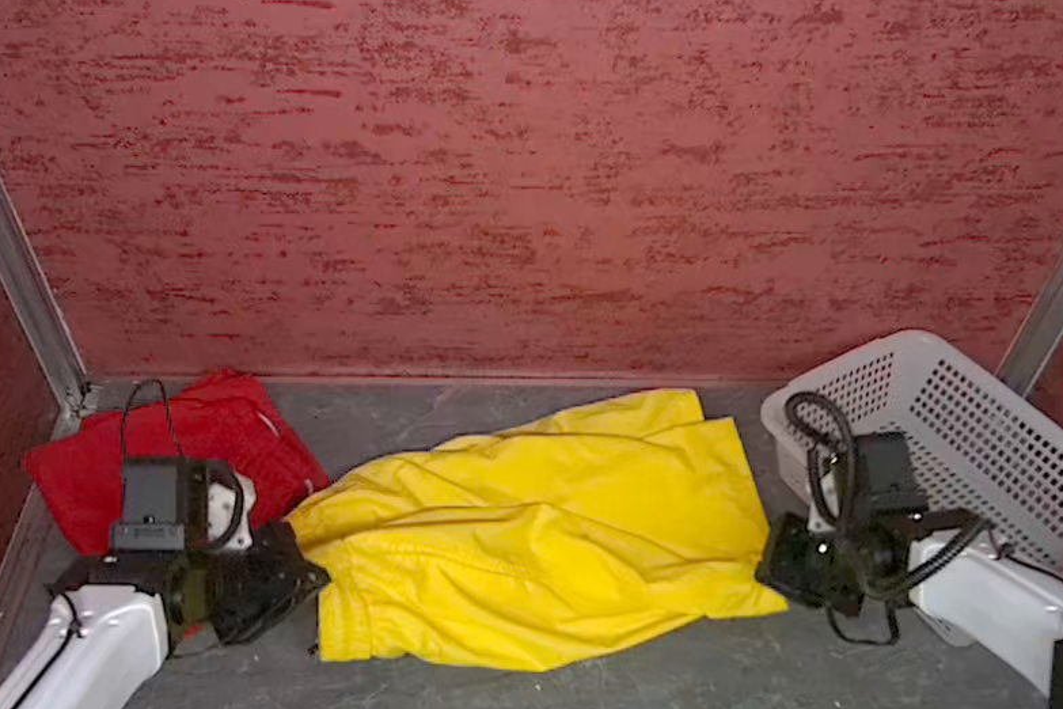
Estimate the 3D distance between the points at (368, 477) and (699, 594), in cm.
37.2
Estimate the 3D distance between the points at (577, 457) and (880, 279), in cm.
42.3
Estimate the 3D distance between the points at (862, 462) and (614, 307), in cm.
46.1
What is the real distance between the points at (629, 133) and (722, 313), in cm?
27.9
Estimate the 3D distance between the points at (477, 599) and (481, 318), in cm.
38.1
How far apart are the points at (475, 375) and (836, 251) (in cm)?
45.9
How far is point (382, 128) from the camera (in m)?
1.00
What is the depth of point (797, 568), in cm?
88.2
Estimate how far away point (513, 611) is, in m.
0.99
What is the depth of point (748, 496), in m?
1.08
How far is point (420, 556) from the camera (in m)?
0.95
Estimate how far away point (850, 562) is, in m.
0.72
